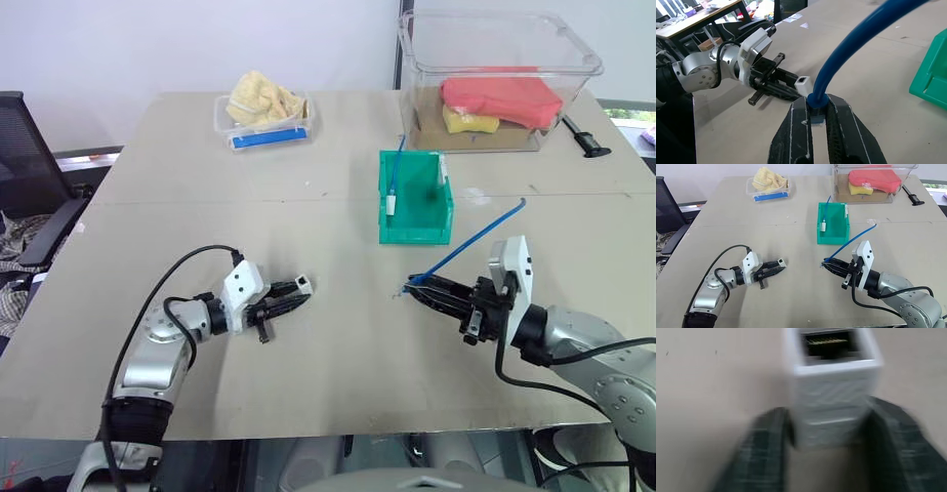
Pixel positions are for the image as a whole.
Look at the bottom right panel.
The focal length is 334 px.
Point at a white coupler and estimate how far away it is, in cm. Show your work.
Location: (832, 382)
Edges: (790, 387), (876, 377)
Apparent size = √((876 − 790)² + (387 − 377)²) = 87 px
True size ≈ 2.2 cm
Distance from the camera = focal length × true size / apparent size = 334 × 2.2 / 87 = 8.4 cm
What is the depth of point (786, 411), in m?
0.10
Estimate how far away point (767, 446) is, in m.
0.08
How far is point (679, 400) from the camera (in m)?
0.11
